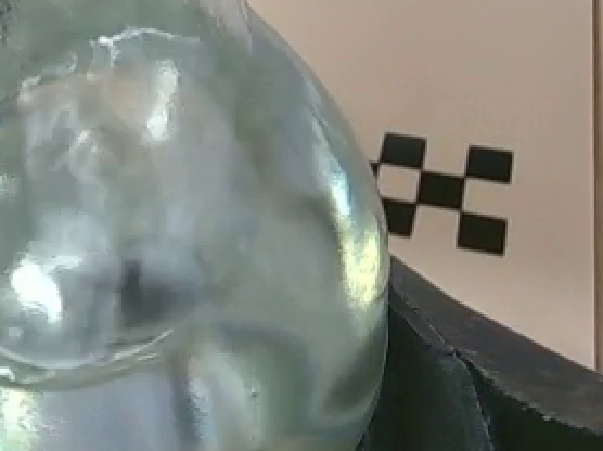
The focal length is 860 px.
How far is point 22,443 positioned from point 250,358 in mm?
24

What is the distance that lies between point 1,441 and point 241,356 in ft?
0.082

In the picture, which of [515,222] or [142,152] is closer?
[142,152]

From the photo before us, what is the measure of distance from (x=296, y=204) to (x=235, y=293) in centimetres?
1.2

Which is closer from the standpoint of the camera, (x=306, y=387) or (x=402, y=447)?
(x=306, y=387)

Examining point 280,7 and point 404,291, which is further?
point 280,7

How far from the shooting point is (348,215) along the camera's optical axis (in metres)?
0.096

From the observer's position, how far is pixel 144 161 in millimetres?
79

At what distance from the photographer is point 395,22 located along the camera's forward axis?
287mm

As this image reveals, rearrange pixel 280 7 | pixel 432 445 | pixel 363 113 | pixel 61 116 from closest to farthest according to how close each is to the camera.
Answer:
1. pixel 61 116
2. pixel 432 445
3. pixel 363 113
4. pixel 280 7

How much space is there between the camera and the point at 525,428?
0.245 feet

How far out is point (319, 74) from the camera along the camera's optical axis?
0.273m

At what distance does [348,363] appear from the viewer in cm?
9.6

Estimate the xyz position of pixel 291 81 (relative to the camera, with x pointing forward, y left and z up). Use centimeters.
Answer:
(9.4, 0.1, 1.6)

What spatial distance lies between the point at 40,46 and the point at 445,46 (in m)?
0.220

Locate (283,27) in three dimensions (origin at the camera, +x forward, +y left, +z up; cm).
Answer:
(28.5, 0.6, 6.7)

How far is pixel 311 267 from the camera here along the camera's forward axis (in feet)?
0.297

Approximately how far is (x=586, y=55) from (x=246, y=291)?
224 mm

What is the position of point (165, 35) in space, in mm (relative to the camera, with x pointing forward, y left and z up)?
(80, 13, 18)

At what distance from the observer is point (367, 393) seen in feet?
0.342

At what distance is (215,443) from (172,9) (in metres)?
0.042

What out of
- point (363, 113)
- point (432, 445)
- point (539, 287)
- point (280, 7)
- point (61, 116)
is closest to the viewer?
point (61, 116)

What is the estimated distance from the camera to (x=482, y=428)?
0.084m
